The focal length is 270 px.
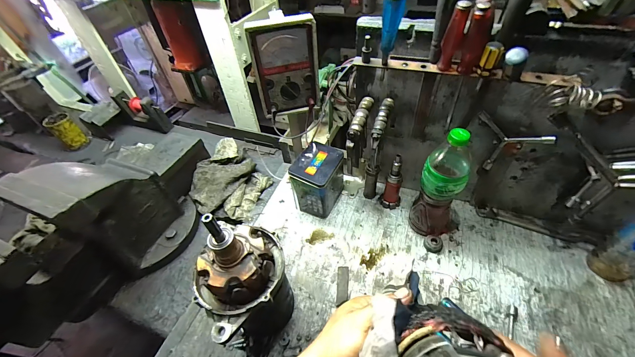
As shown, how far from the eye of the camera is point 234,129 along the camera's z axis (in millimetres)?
937

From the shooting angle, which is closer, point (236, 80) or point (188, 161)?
point (188, 161)

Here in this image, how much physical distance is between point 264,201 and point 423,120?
44.2 centimetres

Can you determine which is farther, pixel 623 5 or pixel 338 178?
pixel 338 178

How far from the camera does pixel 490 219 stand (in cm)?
63.1

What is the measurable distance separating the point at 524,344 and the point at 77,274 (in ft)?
2.73

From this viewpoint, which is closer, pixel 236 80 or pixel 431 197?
pixel 431 197

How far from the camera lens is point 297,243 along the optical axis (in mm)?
630

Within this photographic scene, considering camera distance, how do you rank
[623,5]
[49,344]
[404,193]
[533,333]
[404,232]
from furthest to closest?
1. [49,344]
2. [404,193]
3. [404,232]
4. [533,333]
5. [623,5]

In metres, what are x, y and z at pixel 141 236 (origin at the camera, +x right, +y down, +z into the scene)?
(-0.401, 0.133, 0.611)

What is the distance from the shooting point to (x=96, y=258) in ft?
1.77

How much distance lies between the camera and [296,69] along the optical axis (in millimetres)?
521

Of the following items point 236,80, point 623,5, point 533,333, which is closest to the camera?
point 623,5

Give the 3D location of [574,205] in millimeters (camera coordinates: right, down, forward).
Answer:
(467, 50, 487)

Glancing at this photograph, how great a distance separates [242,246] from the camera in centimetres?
38.4

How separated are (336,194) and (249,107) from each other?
0.52m

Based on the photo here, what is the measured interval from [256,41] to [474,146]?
0.47 metres

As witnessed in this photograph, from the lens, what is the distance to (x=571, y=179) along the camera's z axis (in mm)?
519

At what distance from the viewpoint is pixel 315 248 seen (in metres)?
0.62

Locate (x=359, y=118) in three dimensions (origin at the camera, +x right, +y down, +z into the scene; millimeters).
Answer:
(78, -112, 502)

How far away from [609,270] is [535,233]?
124 millimetres

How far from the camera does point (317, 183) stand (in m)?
0.58

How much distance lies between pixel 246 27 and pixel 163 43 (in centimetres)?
92.1
